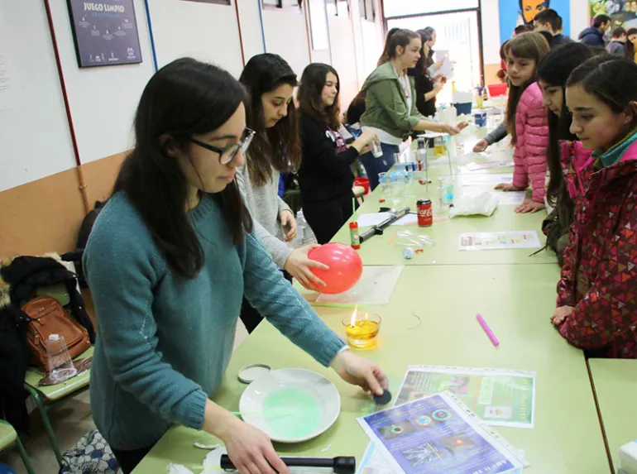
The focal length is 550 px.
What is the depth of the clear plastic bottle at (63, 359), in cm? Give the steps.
Endpoints: (56, 333), (56, 384)
True span ≈ 21.0 cm
Span in the image = 384 − 333 = 51 px
Distance from the camera = focal length × true span / span in the image = 550 × 21.0 / 51 = 226.5 cm
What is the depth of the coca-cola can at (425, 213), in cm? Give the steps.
Endpoints: (423, 198), (425, 227)
True span ≈ 12.9 cm
Span in the image = √((425 − 423)² + (227 − 198)²) = 29 px
Distance from the camera = focal length × true span / span in the image = 550 × 12.9 / 29 = 244.7 cm
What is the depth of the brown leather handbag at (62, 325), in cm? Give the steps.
Endpoints: (44, 296), (73, 359)
True span ≈ 30.4 cm
Span in the image = √((73 − 44)² + (359 − 296)²) = 69 px
Distance from the camera = focal length × true span / span in the image = 550 × 30.4 / 69 = 242.3 cm
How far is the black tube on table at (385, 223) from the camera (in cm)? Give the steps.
Endpoints: (359, 241), (410, 209)
True span ≈ 28.1 cm
Span in the image = √((410 − 359)² + (241 − 209)²) = 60 px
Distance from the camera = focal length × true span / span in the image = 550 × 28.1 / 60 = 257.6 cm
